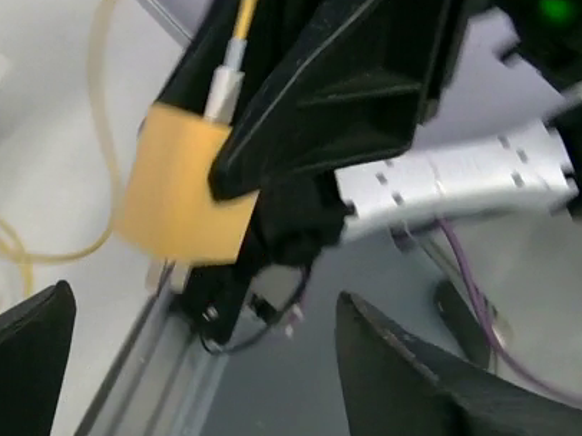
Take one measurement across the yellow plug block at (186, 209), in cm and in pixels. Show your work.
Actual size ≈ 4.0 cm
Edges: (173, 260), (210, 123)
Apparent size = √((210 − 173)² + (260 − 123)²) = 142 px
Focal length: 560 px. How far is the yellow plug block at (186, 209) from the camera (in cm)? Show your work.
Distance from the camera = focal length × actual size ÷ apparent size = 560 × 4.0 ÷ 142 = 15.8 cm
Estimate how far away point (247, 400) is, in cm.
53.0
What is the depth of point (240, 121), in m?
0.163
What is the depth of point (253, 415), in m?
0.529
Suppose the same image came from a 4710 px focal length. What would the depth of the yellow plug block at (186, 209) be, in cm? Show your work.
Distance from the camera = focal length × actual size ÷ apparent size = 4710 × 4.0 ÷ 142 = 132.7 cm
